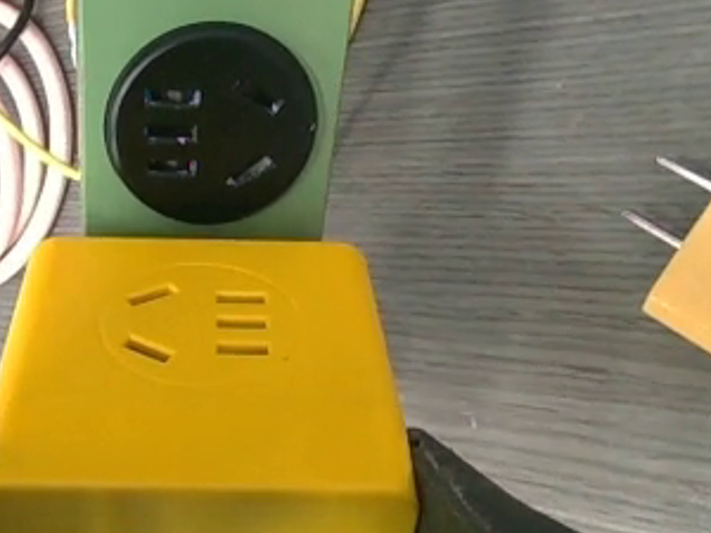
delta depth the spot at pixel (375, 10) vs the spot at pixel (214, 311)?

104 millimeters

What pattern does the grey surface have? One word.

Woodgrain

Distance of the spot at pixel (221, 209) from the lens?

165 millimeters

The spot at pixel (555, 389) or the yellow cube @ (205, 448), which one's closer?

the yellow cube @ (205, 448)

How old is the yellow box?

I can't tell its age from the photo.

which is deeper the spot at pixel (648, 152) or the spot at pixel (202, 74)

the spot at pixel (648, 152)

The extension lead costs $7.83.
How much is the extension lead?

The extension lead costs $7.83.

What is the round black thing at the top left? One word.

Socket

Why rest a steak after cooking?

Resting helps the meat keep its juices when it is cut.

